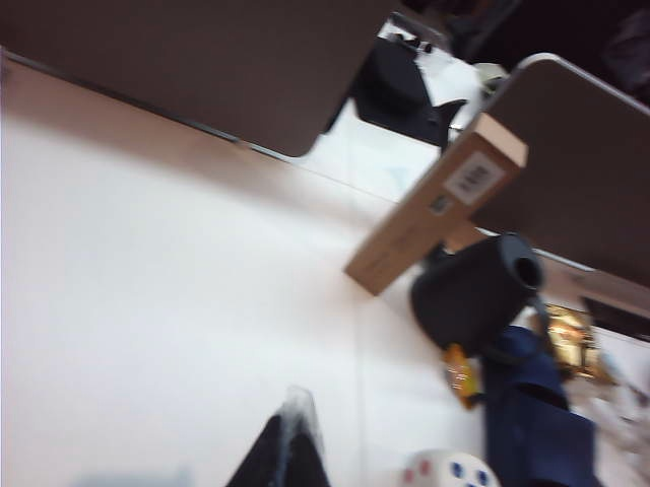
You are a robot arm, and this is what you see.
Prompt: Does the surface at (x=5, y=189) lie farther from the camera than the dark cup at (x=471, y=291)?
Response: No

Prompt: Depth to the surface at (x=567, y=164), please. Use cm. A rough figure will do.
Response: 73 cm

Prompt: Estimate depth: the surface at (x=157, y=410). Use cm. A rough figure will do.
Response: 47 cm

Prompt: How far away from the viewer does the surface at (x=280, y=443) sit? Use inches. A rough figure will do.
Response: 3 in

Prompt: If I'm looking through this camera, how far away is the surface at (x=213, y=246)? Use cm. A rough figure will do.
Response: 61 cm

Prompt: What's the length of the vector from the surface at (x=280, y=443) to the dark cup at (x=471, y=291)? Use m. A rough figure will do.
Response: 0.58 m

